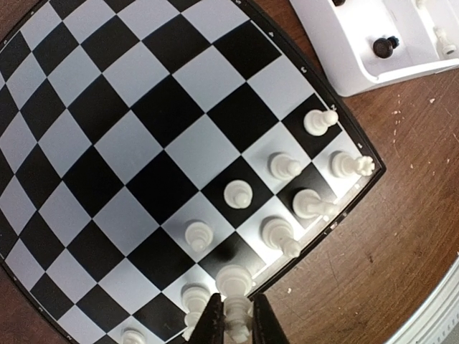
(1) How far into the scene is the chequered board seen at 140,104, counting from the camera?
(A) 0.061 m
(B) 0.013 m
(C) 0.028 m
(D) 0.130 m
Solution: (D) 0.130 m
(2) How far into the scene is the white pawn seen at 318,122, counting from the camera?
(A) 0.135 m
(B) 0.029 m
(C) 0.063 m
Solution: (A) 0.135 m
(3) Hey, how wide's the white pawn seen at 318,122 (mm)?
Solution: 14 mm.
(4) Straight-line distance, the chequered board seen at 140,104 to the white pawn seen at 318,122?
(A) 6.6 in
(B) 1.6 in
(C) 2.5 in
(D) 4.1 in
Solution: (D) 4.1 in
